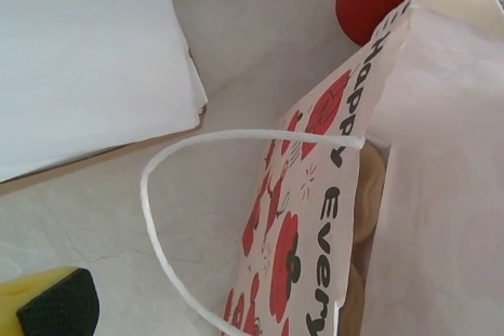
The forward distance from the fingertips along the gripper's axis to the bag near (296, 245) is 3.6 inches.
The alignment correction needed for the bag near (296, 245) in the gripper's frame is 0.1 inches to the left and 2.7 inches down.
